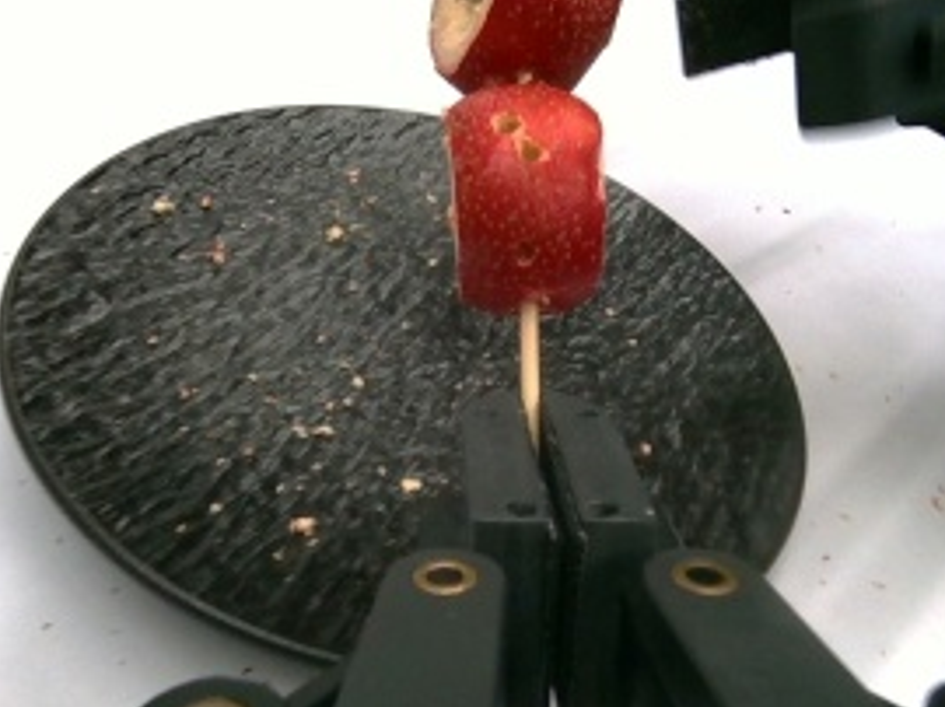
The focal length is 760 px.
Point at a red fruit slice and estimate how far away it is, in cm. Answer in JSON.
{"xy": [519, 124], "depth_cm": 9.2}
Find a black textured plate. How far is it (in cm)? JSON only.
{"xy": [246, 355], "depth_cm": 19.4}
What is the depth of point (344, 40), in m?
0.350
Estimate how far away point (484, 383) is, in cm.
21.0
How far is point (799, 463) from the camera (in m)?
0.196
